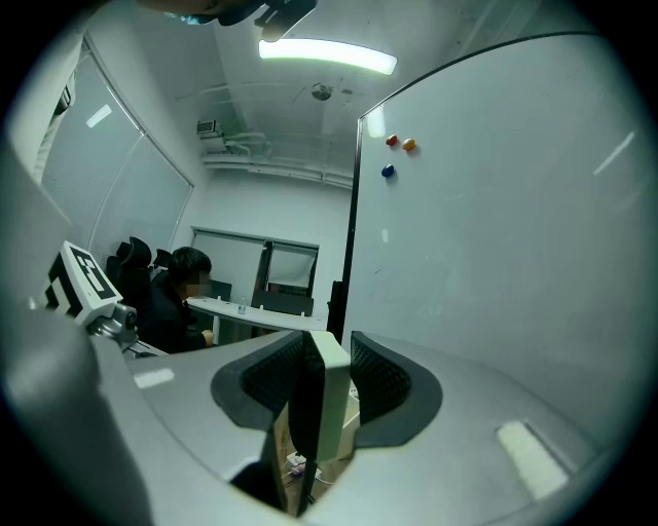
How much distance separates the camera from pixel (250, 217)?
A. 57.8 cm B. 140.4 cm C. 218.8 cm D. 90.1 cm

C

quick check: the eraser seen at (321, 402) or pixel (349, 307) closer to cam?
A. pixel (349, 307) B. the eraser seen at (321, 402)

B

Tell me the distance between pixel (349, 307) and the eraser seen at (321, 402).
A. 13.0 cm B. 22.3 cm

B

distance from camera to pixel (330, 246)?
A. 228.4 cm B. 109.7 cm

A

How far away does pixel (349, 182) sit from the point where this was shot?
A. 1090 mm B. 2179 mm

B

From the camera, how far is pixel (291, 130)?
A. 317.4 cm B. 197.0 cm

B

